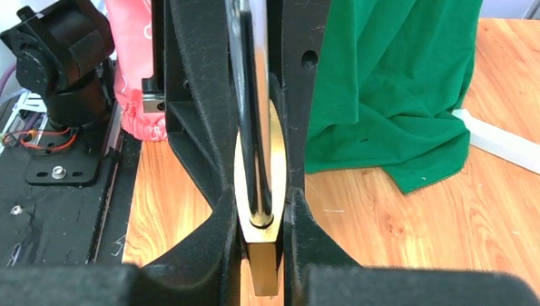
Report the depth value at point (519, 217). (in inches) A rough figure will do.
17 in

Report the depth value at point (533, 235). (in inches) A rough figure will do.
16 in

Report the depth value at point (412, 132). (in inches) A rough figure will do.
18 in

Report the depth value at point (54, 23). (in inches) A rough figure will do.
14 in

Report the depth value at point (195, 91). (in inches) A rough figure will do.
6 in

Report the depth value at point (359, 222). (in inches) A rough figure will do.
16 in

